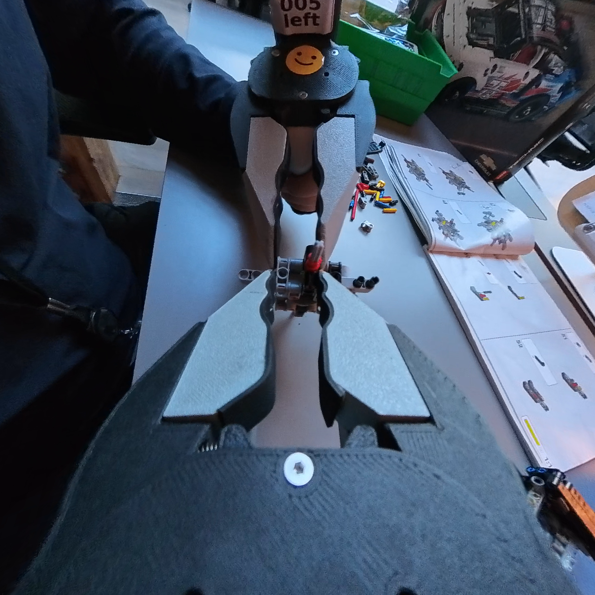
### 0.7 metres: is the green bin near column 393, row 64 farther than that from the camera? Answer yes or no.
No

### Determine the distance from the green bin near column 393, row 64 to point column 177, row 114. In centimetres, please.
39.4 centimetres

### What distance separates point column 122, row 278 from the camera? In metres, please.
0.254 metres

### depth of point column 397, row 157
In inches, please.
16.9 inches

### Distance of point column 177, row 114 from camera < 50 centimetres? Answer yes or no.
Yes

